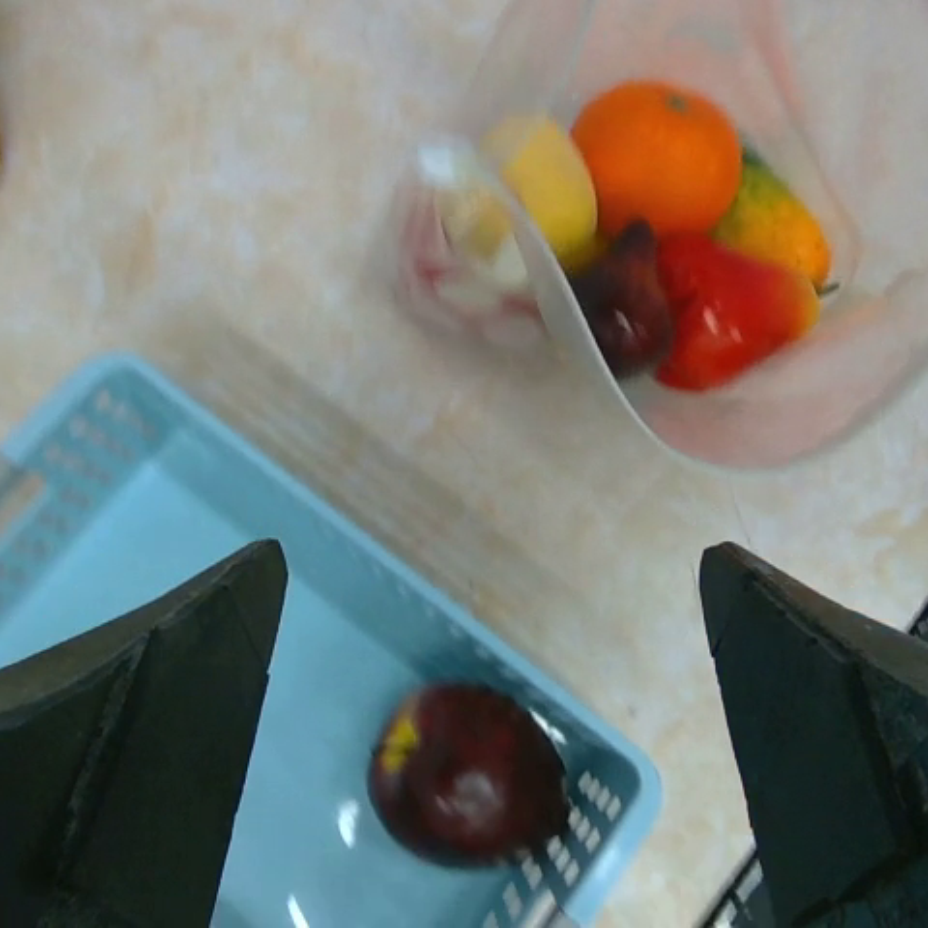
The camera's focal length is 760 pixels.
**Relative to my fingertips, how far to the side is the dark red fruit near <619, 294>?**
4.7 cm to the right.

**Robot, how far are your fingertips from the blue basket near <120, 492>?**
Approximately 29.9 cm.

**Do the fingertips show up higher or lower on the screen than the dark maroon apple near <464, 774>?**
Higher.

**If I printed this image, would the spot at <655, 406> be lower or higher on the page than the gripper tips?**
Higher.

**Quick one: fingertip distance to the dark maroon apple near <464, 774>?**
Approximately 18.1 cm.

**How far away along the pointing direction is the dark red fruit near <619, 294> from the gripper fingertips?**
Approximately 15.3 cm.

